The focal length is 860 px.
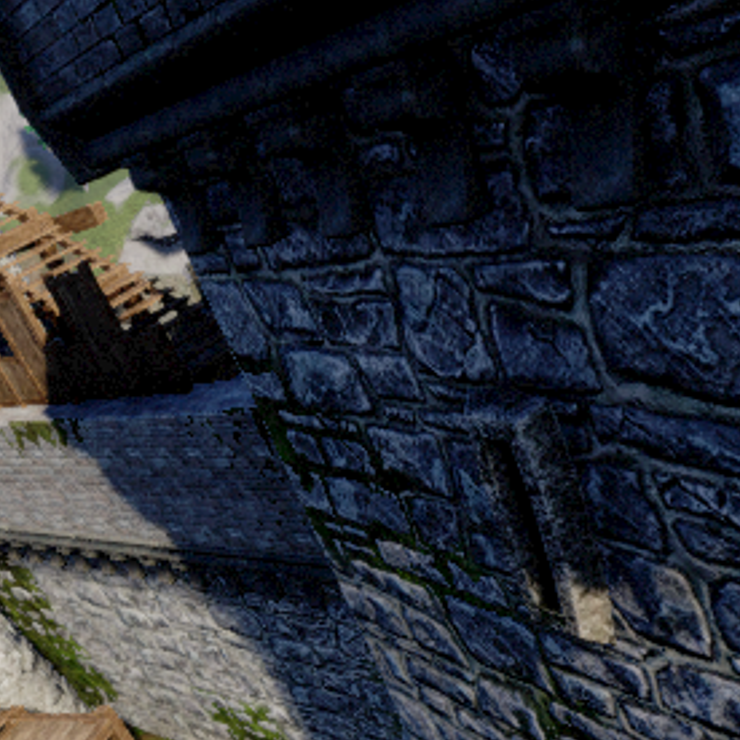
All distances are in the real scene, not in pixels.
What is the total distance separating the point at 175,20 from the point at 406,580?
4.76 metres

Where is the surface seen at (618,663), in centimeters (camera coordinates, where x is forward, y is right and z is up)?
(583, 175, -208)

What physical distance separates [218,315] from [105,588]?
12.4 m

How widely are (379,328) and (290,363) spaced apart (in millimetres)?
1432

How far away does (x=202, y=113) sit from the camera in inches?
222

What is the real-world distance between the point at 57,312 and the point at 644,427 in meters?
12.4

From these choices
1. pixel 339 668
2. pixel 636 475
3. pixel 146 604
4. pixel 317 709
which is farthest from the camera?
pixel 146 604

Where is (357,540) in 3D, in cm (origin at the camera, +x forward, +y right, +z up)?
(803, -12, -166)

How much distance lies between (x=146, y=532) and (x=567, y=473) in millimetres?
11080

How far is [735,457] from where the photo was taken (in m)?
4.31

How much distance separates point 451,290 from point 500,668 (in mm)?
3598

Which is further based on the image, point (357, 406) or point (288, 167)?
point (357, 406)

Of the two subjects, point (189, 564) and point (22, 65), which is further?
point (189, 564)

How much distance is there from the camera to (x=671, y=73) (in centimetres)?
375

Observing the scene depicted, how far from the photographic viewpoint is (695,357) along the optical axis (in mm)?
4232

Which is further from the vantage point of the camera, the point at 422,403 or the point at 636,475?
the point at 422,403

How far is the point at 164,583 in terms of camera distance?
52.6 feet

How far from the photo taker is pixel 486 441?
215 inches

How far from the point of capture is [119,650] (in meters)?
19.6

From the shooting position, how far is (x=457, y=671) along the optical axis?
7815 millimetres

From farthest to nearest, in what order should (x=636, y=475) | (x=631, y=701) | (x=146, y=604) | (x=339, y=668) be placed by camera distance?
(x=146, y=604)
(x=339, y=668)
(x=631, y=701)
(x=636, y=475)

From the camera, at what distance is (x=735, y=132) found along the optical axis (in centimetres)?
365

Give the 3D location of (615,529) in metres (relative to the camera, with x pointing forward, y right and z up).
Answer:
(5.21, 1.49, -1.00)
